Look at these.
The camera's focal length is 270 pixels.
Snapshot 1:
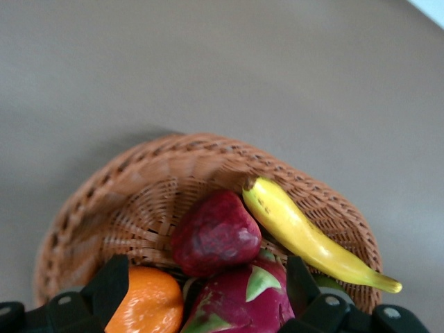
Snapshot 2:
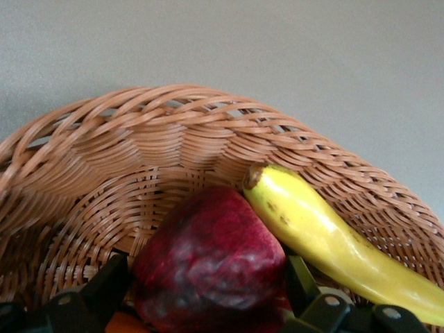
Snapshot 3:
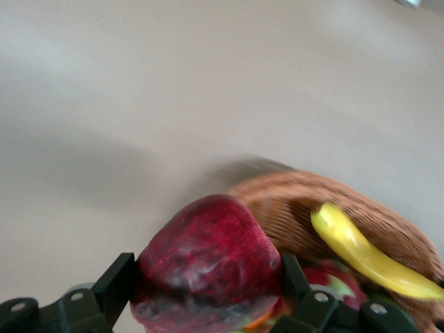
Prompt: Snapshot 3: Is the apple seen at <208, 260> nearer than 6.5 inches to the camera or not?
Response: Yes.

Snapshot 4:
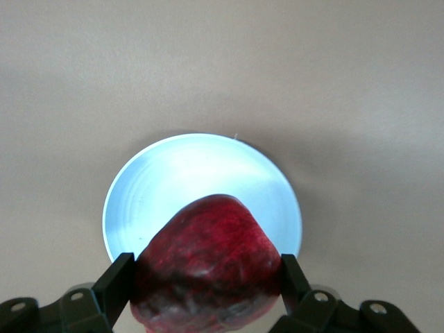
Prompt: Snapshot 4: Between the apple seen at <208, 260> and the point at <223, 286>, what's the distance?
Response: Around 0.5 inches.

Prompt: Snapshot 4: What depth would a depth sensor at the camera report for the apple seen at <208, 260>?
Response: Around 4.9 inches.

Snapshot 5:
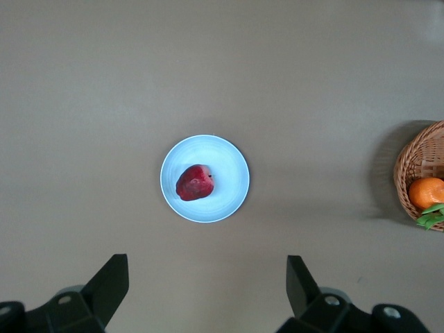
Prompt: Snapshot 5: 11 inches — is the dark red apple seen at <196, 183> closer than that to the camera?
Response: No.

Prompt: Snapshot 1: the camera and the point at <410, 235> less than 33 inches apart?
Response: Yes.

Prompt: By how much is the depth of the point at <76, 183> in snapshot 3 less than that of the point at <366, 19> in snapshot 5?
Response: 10.8 inches.

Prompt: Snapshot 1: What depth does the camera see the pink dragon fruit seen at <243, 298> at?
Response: Around 8.1 inches.

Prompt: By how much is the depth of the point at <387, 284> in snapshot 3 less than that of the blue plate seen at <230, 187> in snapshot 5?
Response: 12.2 inches.

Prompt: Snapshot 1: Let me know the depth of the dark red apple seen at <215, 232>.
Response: Around 8.6 inches.

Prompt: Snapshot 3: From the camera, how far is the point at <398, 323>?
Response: Around 3.6 inches.

